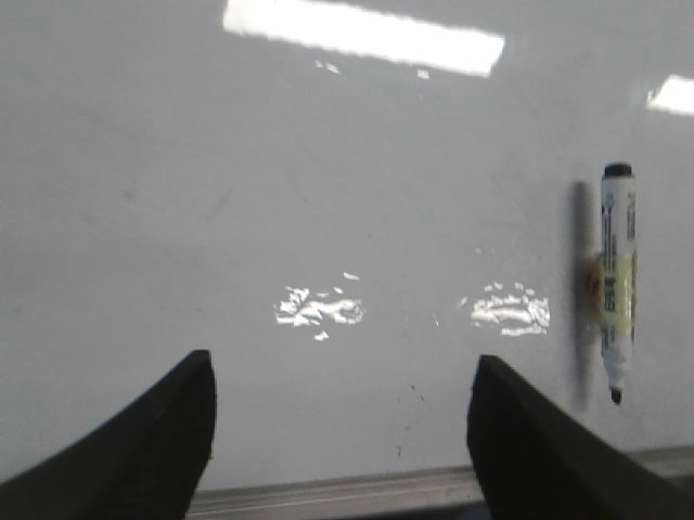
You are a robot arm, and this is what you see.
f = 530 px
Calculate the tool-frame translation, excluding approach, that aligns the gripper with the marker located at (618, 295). right by 14.3 cm; down by 5.4 cm
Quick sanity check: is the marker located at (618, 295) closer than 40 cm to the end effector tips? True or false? true
